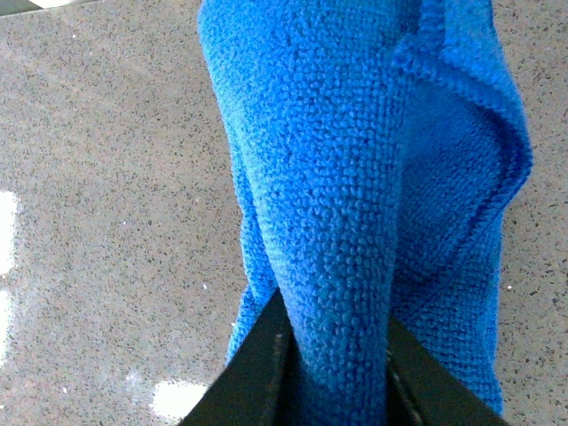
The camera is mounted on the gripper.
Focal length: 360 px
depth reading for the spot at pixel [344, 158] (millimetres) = 67
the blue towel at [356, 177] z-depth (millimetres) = 66
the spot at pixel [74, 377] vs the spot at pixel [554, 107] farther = spot at pixel [74, 377]
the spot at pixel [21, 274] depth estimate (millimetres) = 332
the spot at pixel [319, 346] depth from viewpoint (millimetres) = 65
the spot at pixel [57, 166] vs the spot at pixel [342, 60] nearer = spot at pixel [342, 60]
